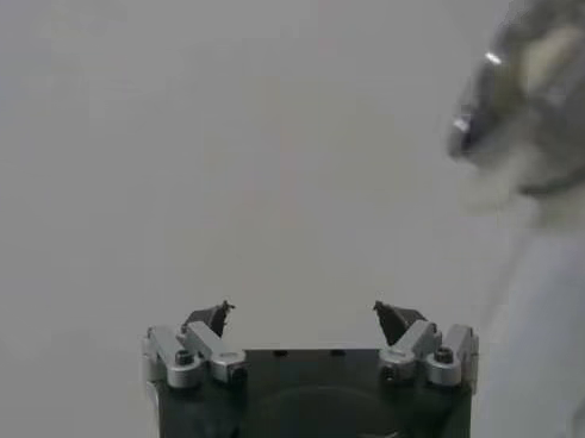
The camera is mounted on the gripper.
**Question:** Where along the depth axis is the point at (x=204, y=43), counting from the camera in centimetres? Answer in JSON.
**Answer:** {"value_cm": 63.5}

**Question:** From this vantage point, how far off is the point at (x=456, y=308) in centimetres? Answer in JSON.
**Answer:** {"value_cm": 63.8}

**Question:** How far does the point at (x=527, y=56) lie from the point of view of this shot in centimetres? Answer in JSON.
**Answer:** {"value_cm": 40.4}

